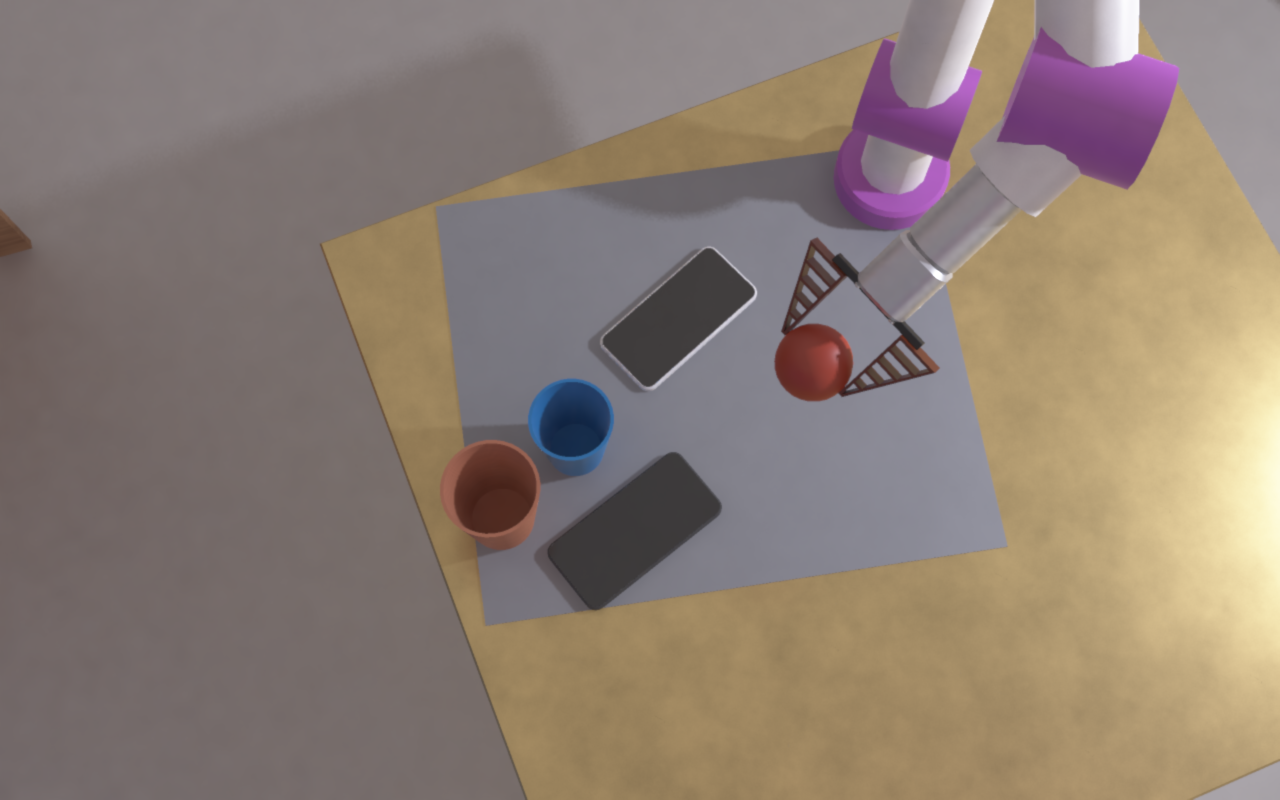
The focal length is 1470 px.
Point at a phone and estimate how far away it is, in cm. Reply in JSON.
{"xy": [634, 530], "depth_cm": 131.8}
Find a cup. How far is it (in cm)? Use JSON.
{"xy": [571, 425], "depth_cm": 135.3}
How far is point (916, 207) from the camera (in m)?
1.387
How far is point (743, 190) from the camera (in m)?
1.432
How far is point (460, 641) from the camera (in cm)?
204.4
